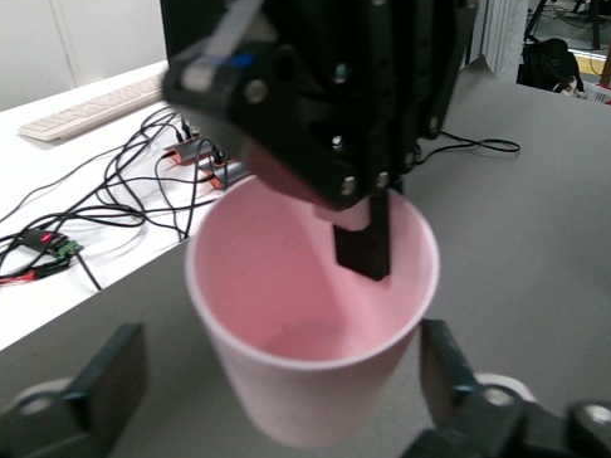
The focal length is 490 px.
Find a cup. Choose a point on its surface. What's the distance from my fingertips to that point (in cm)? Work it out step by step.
Where the fingertips would meet: at (285, 354), depth ~ 16.4 cm
Cup: at (312, 335), depth ~ 22.7 cm
Ahead = object depth - fingertip depth = 22.7 - 16.4 = 6.3 cm
Right of the fingertips ~ 0.9 cm
Down from the fingertips ~ 1.5 cm
Straight-line distance = sqrt(ahead**2 + right**2 + down**2) = sqrt(6.3**2 + 0.9**2 + 1.5**2) = 6.5 cm
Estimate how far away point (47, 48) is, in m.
2.087
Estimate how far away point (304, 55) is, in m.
0.136
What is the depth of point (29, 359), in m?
0.501
